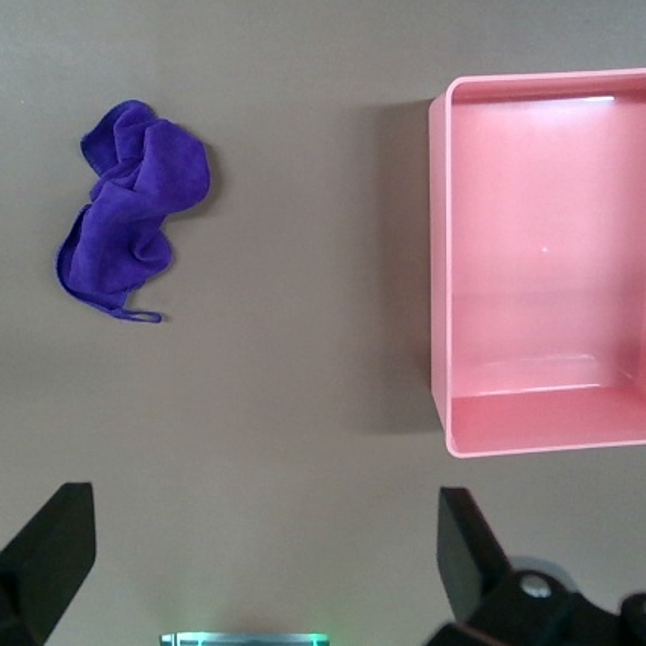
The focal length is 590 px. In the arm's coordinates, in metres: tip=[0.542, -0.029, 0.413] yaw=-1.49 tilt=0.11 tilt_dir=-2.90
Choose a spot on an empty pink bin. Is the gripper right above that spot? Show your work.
Empty pink bin: pixel (437, 268)
Spot straight below the gripper: (287, 252)
Offset right in the picture ≈ 0.136 m
Offset up in the picture ≈ -0.009 m
Picture right, in the arm's axes = (cos(yaw), sin(yaw)) = (cos(-1.49), sin(-1.49)) = (0.081, -0.997)
Picture up, in the arm's axes = (-sin(yaw), cos(yaw)) = (0.997, 0.081)
Move = offset right · picture right + offset up · picture up = 0.136 · (0.081, -0.997) + (-0.009) · (0.997, 0.081) = (0.002, -0.136) m
Target = tip + move = (0.542, -0.029) + (0.002, -0.136) = (0.544, -0.165) m
Length of the move = √(0.002² + (-0.136)²) = 0.136 m
Lined up (within 0.02 m)? 0.136 ≥ 0.02, so no
